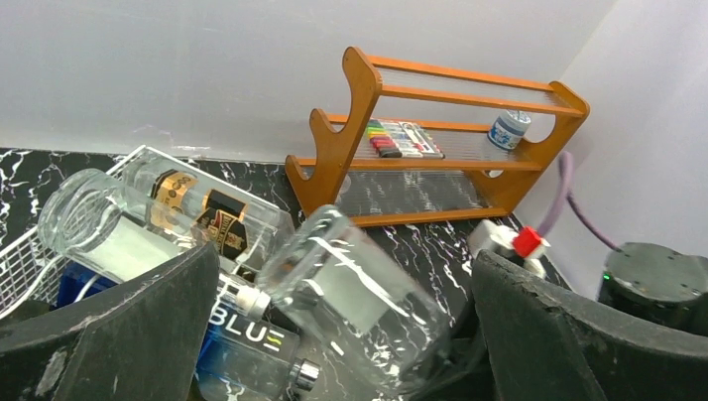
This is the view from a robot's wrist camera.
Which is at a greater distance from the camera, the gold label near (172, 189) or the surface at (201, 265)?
gold label near (172, 189)

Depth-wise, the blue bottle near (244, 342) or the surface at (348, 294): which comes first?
surface at (348, 294)

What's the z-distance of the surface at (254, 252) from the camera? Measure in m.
0.492

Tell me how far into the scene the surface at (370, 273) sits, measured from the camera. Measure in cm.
33.4

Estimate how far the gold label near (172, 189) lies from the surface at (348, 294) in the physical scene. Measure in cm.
26.5

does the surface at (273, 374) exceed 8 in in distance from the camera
Yes.

